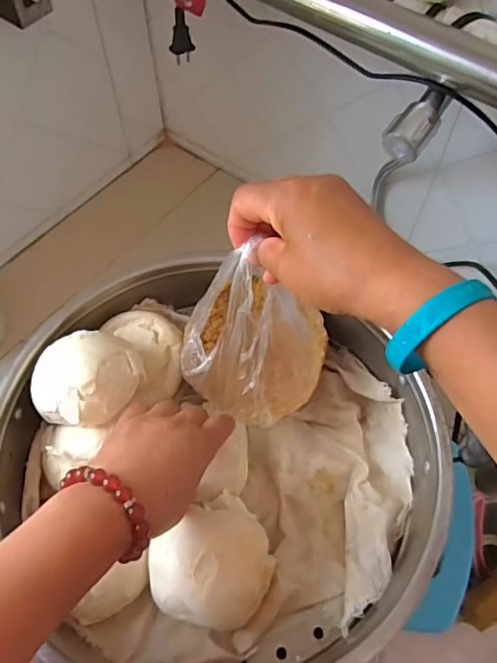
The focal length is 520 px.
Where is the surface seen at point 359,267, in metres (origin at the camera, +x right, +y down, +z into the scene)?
(0.055, -0.031, 0.254)

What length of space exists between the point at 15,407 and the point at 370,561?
29.8cm

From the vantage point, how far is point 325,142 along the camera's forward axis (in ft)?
2.13

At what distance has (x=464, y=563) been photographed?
40.9cm

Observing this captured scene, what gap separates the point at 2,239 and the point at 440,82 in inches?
22.07

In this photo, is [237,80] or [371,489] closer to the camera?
[371,489]

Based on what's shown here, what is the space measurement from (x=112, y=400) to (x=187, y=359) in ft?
0.21

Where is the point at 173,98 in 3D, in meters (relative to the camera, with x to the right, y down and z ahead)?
(-0.109, -0.342, 0.763)

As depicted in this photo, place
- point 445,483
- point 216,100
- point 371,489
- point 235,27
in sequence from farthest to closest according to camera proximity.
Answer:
point 216,100
point 235,27
point 371,489
point 445,483

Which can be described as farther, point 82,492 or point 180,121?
point 180,121

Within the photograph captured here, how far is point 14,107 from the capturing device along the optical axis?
599 millimetres

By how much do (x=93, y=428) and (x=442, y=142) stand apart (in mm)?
447

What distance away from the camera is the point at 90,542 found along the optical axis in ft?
0.90

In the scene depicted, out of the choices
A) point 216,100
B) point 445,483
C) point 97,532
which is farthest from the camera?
point 216,100

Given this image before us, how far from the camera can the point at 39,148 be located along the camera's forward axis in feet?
2.14

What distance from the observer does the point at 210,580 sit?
13.79 inches

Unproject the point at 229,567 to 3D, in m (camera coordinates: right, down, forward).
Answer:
(-0.013, 0.164, 0.359)

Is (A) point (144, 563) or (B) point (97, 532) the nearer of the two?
(B) point (97, 532)

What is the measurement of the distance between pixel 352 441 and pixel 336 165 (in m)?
0.37

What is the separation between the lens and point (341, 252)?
25.7cm

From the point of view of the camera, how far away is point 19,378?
1.336 ft

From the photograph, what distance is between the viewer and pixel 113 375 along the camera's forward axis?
390 millimetres

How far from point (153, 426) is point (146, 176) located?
53.3 centimetres
